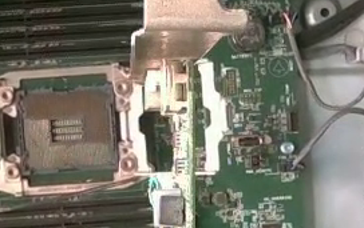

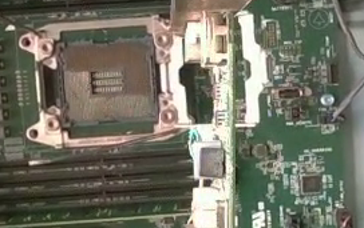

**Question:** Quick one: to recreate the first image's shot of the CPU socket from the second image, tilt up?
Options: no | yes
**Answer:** yes

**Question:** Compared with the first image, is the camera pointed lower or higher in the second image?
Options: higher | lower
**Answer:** lower

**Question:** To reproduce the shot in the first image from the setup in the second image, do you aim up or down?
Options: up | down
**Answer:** up

